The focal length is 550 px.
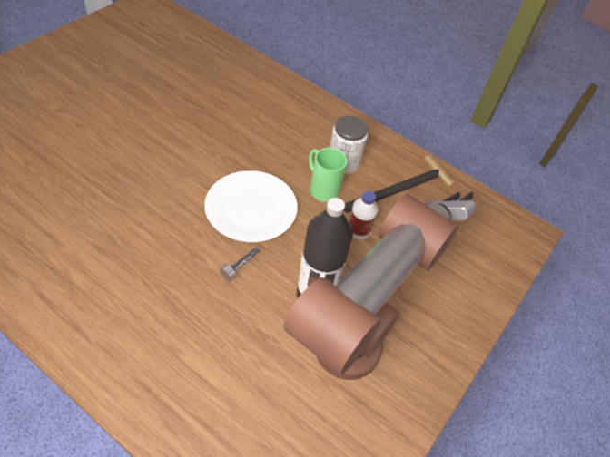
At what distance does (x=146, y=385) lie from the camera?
106.6cm

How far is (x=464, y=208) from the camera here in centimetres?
111.6

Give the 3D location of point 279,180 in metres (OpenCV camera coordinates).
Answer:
(-0.064, -0.120, 1.388)

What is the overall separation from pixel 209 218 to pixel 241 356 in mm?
347

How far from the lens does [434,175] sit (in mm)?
1453

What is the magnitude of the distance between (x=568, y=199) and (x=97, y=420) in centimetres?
207.6

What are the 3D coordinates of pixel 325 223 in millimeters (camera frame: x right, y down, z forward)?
(37, -9, 997)

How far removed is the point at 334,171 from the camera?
1.302 metres

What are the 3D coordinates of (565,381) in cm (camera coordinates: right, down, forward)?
(88.1, 51.6, 183.7)

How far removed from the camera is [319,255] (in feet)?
3.392

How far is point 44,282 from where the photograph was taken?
117.8 cm

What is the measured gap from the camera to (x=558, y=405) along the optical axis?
5.847 ft

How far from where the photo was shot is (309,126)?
1550 mm

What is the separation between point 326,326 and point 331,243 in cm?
22.0

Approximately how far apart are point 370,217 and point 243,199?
0.321 meters

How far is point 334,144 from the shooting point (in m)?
1.391

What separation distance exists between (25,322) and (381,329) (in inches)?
27.84

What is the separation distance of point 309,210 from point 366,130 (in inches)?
9.63
